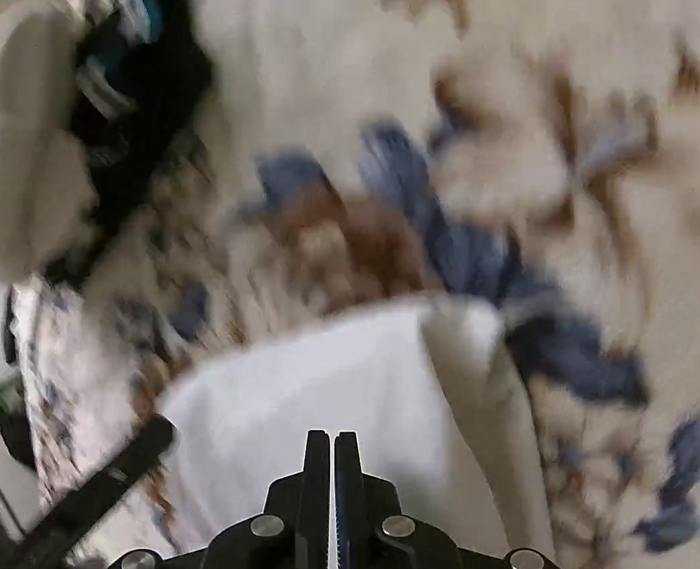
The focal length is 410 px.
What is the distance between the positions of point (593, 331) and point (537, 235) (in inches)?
1.69

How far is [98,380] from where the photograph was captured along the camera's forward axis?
37.9 cm

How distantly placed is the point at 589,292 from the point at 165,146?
32.1cm

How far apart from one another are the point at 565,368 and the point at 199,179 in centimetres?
26.8

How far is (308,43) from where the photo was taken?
0.237m

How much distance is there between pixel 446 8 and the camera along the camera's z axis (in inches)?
7.08

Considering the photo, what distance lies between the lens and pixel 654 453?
110mm

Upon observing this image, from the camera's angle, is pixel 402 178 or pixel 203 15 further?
pixel 203 15

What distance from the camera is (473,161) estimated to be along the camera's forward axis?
17.0 cm

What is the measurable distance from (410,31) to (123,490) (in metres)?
0.265

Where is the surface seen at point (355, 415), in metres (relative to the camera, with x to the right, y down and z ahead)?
(0.002, 0.053, 0.160)

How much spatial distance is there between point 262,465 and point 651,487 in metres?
0.171

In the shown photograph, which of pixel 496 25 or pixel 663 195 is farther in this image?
pixel 496 25

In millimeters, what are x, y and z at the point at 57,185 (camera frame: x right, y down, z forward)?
(-246, -93, 282)

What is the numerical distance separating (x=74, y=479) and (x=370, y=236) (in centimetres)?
56.7

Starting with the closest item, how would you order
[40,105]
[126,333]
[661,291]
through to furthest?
1. [661,291]
2. [40,105]
3. [126,333]

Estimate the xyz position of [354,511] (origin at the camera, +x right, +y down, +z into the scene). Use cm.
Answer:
(0.1, 4.8, 7.9)

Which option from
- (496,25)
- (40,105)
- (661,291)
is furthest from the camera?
(40,105)

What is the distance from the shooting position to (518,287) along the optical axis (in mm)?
155

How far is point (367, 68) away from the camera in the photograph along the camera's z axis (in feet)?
0.685

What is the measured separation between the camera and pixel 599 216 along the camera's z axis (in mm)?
135

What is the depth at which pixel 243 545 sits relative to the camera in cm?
6.3
